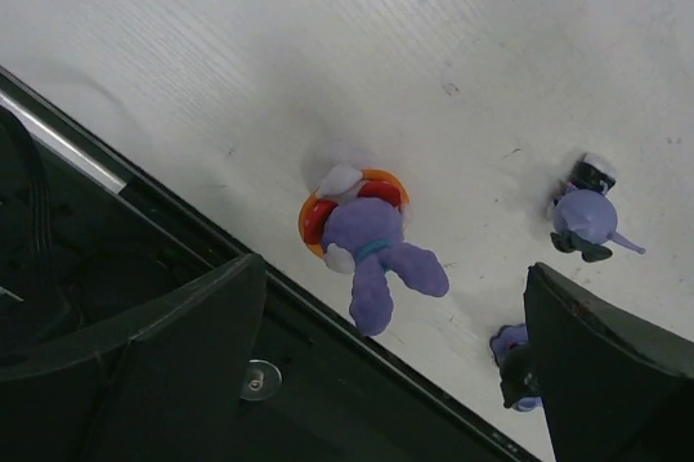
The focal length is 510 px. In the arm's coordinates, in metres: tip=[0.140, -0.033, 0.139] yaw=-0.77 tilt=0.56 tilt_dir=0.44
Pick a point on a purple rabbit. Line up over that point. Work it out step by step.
Purple rabbit: at (362, 241)
Where the gripper would land: (360, 181)
Error right in the image ~ -0.003 m
Error up in the image ~ -0.017 m
Image right, in the arm's axes = (cos(yaw), sin(yaw)) = (cos(-0.77), sin(-0.77)) = (0.718, -0.696)
Image up, in the arm's axes = (-sin(yaw), cos(yaw)) = (0.696, 0.718)
Move = error right * image right + error up * image up = -0.003 * (0.718, -0.696) + (-0.017) * (0.696, 0.718) = (-0.014, -0.010) m
New position = tip + move = (0.140, -0.033) + (-0.014, -0.010) = (0.126, -0.043) m
Length of the move = sqrt((-0.014)**2 + (-0.010)**2) = 0.017 m
Lined up before the move (within 0.02 m)? 0.017 < 0.02, so yes
